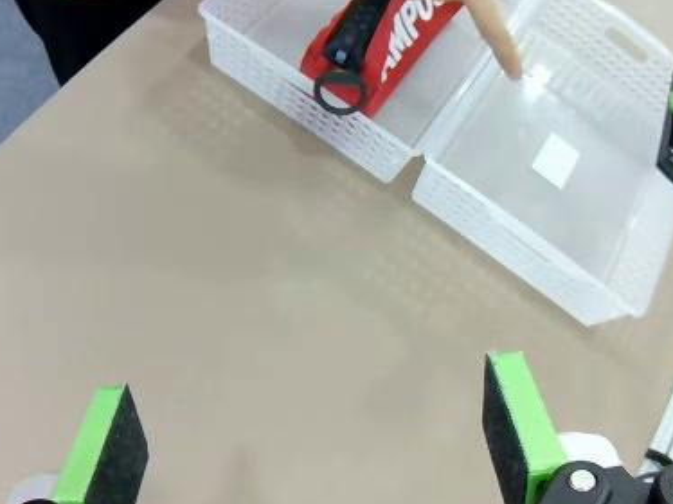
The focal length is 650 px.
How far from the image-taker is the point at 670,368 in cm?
54.8

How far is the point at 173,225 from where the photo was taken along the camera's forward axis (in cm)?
49.9

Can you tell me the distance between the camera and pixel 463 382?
504 mm

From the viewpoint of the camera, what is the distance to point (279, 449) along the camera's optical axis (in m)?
0.457

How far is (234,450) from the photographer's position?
1.475 ft

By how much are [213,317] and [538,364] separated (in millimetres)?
267

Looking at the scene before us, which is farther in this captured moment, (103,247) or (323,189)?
(323,189)

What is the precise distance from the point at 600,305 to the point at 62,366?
41.4cm

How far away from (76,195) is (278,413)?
0.232 meters

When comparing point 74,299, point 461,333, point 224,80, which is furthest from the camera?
point 224,80

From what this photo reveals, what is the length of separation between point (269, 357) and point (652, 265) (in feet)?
1.050

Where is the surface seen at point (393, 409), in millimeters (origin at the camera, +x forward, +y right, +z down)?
(485, 44, 119)

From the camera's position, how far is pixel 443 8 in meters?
0.598

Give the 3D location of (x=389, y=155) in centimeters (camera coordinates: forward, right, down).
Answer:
(50.7, 4.2, -7.5)

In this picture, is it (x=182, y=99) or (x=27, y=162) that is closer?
(x=27, y=162)

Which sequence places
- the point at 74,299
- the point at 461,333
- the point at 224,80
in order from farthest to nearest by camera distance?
the point at 224,80 → the point at 461,333 → the point at 74,299

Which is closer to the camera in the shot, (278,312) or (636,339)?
(278,312)

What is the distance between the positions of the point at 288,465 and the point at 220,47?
1.115 ft

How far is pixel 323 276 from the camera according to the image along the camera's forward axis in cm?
51.1

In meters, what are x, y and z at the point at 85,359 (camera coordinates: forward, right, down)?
(0.448, -0.181, 0.081)

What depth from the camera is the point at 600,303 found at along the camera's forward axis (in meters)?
0.493

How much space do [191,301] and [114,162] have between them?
0.134 meters

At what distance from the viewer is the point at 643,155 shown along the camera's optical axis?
0.626 m
